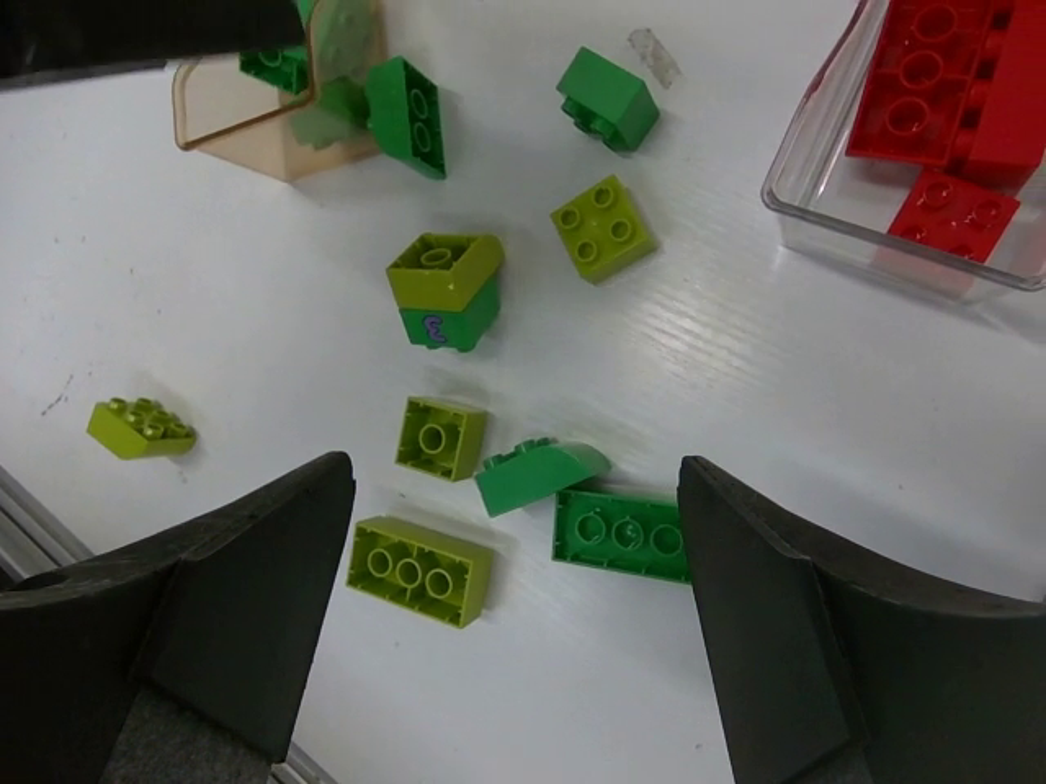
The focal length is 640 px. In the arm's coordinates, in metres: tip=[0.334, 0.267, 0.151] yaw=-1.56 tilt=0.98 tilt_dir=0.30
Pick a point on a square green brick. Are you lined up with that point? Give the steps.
Square green brick: pixel (442, 436)
Spot straight below the gripper: (648, 448)
Error right in the image ≈ -0.093 m
Error up in the image ≈ 0.003 m
Image right, in the arm's axes = (cos(yaw), sin(yaw)) = (cos(-1.56), sin(-1.56)) = (0.011, -1.000)
Image up, in the arm's axes = (-sin(yaw), cos(yaw)) = (1.000, 0.011)
Move = error right × image right + error up × image up = -0.093 × (0.011, -1.000) + 0.003 × (1.000, 0.011) = (0.002, 0.093) m
Target = tip + move = (0.334, 0.267) + (0.002, 0.093) = (0.336, 0.360) m
Length of the move = √(0.002² + 0.093²) = 0.093 m
Lined up (within 0.02 m)? 0.093 ≥ 0.02, so no
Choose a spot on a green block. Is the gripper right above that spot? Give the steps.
Green block: pixel (422, 570)
Spot straight below the gripper: (648, 448)
Error right in the image ≈ -0.098 m
Error up in the image ≈ -0.057 m
Image right, in the arm's axes = (cos(yaw), sin(yaw)) = (cos(-1.56), sin(-1.56)) = (0.011, -1.000)
Image up, in the arm's axes = (-sin(yaw), cos(yaw)) = (1.000, 0.011)
Move = error right × image right + error up × image up = -0.098 × (0.011, -1.000) + (-0.057) × (1.000, 0.011) = (-0.058, 0.097) m
Target = tip + move = (0.334, 0.267) + (-0.058, 0.097) = (0.276, 0.364) m
Length of the move = √((-0.058)² + 0.097²) = 0.113 m
Lined up (within 0.02 m)? 0.113 ≥ 0.02, so no
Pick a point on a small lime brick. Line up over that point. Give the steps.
Small lime brick: pixel (136, 428)
Spot straight below the gripper: (648, 448)
Error right in the image ≈ -0.275 m
Error up in the image ≈ 0.005 m
Image right, in the arm's axes = (cos(yaw), sin(yaw)) = (cos(-1.56), sin(-1.56)) = (0.011, -1.000)
Image up, in the arm's axes = (-sin(yaw), cos(yaw)) = (1.000, 0.011)
Move = error right × image right + error up × image up = -0.275 × (0.011, -1.000) + 0.005 × (1.000, 0.011) = (0.002, 0.275) m
Target = tip + move = (0.334, 0.267) + (0.002, 0.275) = (0.336, 0.542) m
Length of the move = √(0.002² + 0.275²) = 0.275 m
Lined up before the move (within 0.02 m)? 0.275 ≥ 0.02, so no
